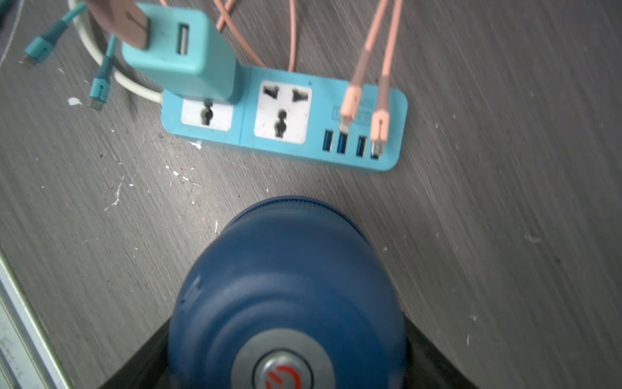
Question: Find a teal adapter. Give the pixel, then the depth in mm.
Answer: x=181, y=50, 97 mm

